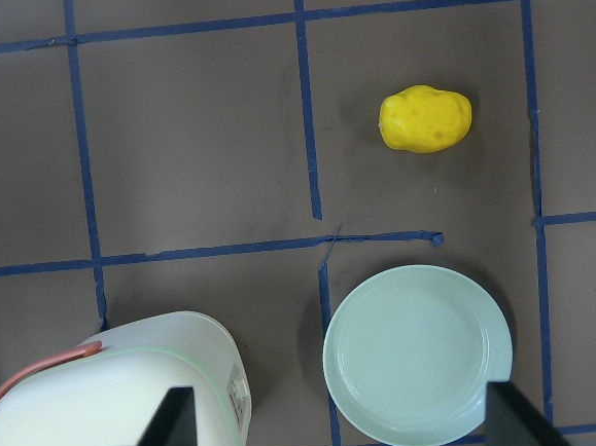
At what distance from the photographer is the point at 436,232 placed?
0.516 m

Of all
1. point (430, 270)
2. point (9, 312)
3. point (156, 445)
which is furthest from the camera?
point (9, 312)

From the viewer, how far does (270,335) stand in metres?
0.530

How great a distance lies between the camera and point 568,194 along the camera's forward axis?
1.668ft

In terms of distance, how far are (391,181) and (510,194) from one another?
0.423ft

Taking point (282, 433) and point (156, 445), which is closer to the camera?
point (156, 445)

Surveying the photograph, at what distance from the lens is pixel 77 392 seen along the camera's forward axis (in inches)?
13.92

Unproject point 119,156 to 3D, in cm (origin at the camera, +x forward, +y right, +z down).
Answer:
(51.6, -19.2, -7.2)

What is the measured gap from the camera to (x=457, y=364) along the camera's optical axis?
520 mm

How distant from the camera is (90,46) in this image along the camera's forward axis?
50.6 centimetres

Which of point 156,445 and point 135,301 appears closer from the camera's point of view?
point 156,445

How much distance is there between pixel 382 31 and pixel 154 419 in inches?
18.41

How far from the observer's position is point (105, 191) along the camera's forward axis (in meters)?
0.519

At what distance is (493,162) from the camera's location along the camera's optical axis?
1.664ft

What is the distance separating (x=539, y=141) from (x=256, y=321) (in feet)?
1.192

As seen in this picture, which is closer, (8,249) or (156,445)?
(156,445)

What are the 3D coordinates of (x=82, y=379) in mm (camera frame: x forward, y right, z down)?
(357, -160, 117)

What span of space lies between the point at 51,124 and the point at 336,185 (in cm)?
31.2

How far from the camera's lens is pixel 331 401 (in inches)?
21.06

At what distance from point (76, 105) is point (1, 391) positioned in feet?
0.953

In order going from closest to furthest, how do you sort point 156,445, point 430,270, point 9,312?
point 156,445 → point 430,270 → point 9,312

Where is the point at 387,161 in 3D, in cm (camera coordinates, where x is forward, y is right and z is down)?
(51.0, 9.6, -6.6)

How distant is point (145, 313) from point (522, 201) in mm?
430
